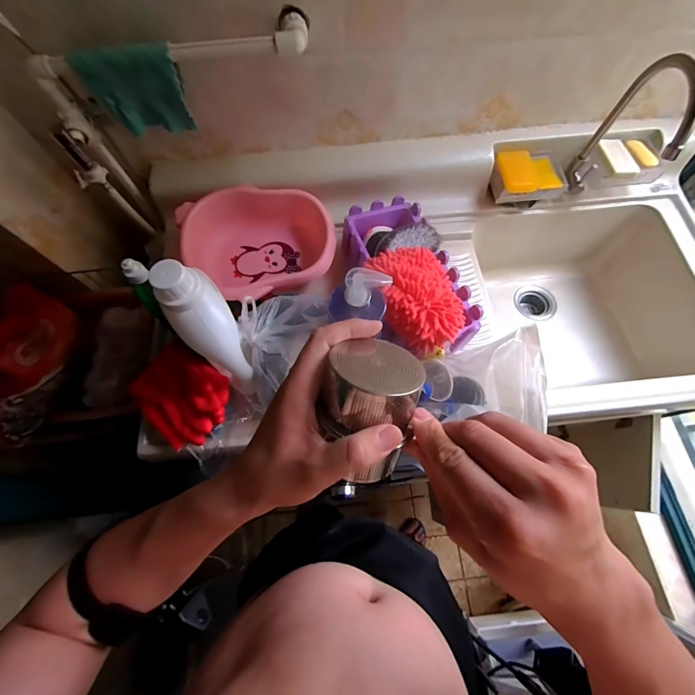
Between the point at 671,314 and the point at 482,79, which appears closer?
the point at 482,79

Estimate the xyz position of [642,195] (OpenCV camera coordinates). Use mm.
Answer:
(695, -358, 803)

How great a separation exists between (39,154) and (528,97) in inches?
37.91

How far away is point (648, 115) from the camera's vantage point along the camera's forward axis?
2.453 ft

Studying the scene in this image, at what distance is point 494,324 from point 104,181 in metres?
0.937

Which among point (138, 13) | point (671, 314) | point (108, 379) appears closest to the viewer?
point (138, 13)

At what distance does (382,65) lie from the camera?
604 millimetres

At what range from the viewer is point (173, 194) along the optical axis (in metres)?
0.754

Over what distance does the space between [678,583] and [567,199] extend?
1.116 m

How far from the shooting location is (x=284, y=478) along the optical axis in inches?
8.56

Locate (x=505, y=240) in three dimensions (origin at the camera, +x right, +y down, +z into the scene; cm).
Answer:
(45.3, -30.7, 97.5)

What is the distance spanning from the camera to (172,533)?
10.15 inches

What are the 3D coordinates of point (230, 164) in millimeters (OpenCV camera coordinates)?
(-264, -411, 767)

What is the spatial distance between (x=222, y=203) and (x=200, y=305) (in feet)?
1.076

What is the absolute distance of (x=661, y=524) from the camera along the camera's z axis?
101.8 cm

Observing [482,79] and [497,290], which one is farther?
[497,290]

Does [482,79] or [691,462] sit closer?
[482,79]

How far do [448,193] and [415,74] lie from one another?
0.792ft

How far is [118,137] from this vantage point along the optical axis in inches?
25.91

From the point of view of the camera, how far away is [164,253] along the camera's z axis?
763 mm

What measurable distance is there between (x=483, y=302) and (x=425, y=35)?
1.579ft

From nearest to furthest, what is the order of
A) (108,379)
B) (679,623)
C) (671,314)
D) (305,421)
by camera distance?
(305,421) → (108,379) → (671,314) → (679,623)

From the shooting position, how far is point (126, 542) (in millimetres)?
273
